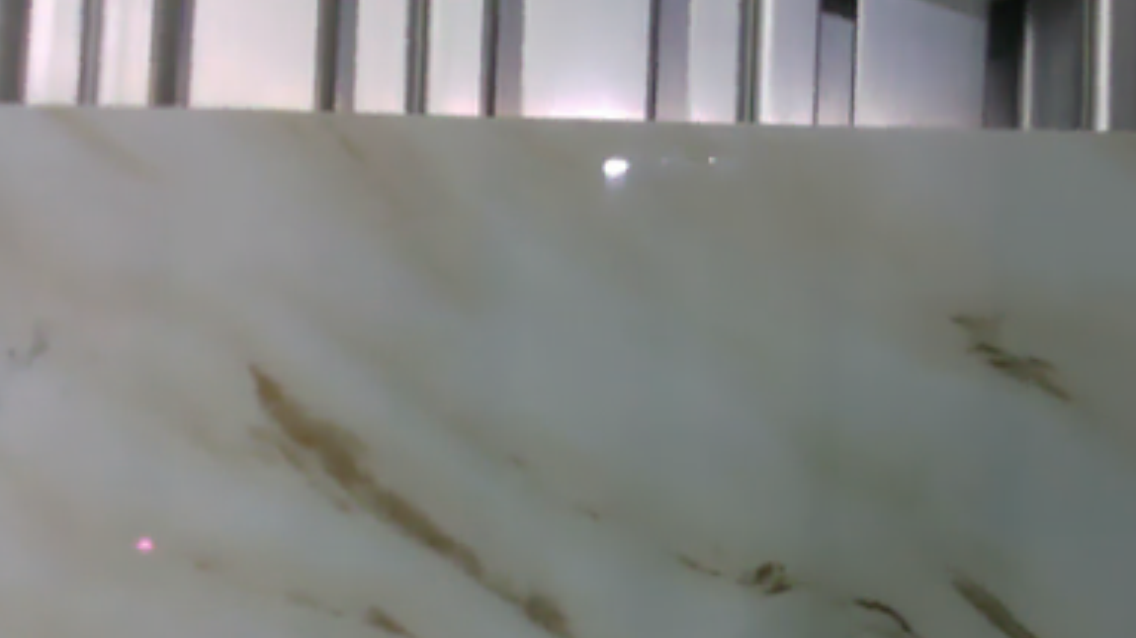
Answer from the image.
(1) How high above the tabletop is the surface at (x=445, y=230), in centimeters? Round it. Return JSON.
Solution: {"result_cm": 0}
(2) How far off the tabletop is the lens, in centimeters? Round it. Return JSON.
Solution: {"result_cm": 31}
